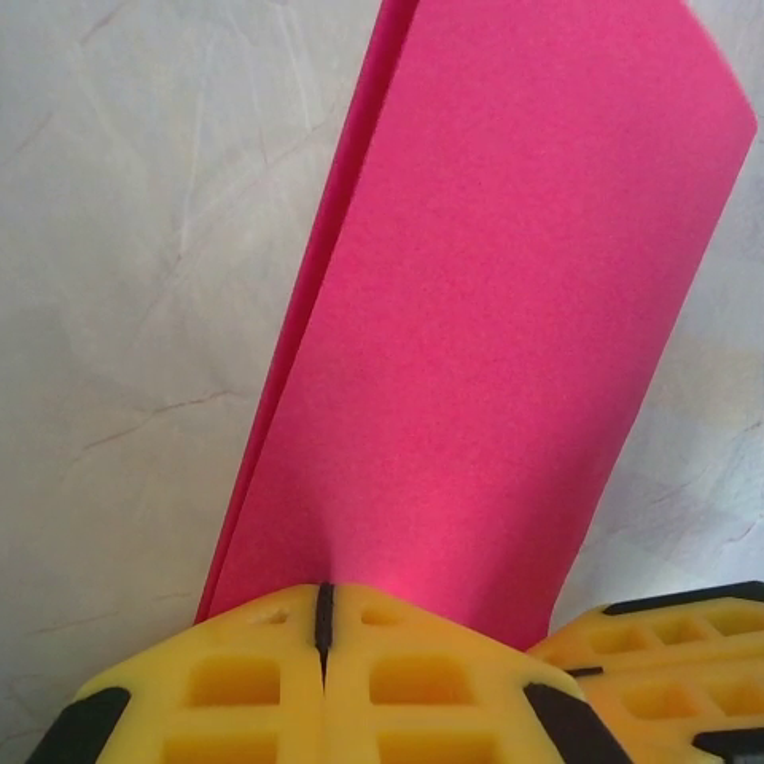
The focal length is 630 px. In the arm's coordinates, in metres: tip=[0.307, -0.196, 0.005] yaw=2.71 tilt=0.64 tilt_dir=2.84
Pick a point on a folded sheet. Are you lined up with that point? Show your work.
Folded sheet: at (500, 319)
Going straight down, the gripper lands at: (321, 620)
Error right in the picture ~ 0.029 m
Error up in the picture ~ 0.042 m
Picture right, in the arm's axes = (cos(yaw), sin(yaw)) = (cos(2.71), sin(2.71)) = (-0.908, 0.418)
Picture up, in the arm's axes = (-sin(yaw), cos(yaw)) = (-0.418, -0.908)
Move = error right * picture right + error up * picture up = 0.029 * (-0.908, 0.418) + 0.042 * (-0.418, -0.908) = (-0.044, -0.026) m
Goal = tip + move = (0.307, -0.196) + (-0.044, -0.026) = (0.263, -0.222) m
Distance to move = sqrt((-0.044)**2 + (-0.026)**2) = 0.051 m
Lined up (within 0.02 m)? 0.051 >= 0.02, so no
